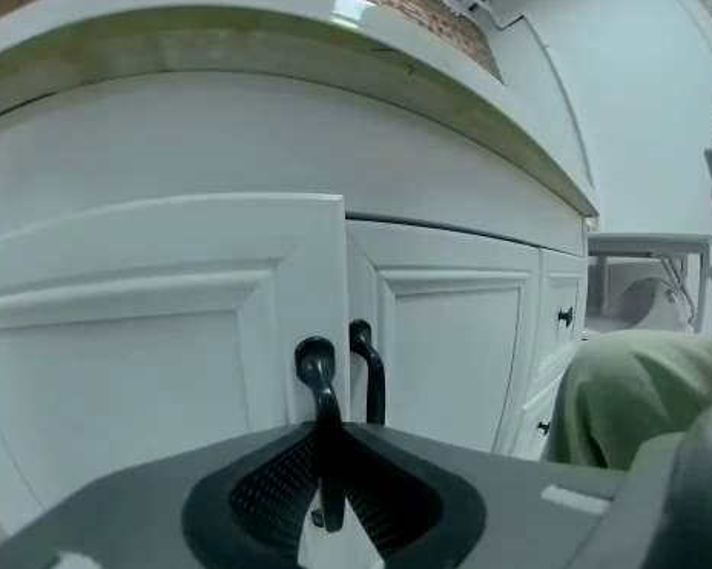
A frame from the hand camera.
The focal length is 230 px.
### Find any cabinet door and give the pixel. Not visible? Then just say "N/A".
<131, 368>

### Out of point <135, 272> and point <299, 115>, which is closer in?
point <135, 272>

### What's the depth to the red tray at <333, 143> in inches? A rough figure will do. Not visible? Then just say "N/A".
N/A

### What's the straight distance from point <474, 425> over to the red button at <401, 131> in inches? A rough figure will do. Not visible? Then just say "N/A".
N/A

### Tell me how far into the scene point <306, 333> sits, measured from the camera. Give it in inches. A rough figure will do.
5

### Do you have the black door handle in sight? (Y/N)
Y

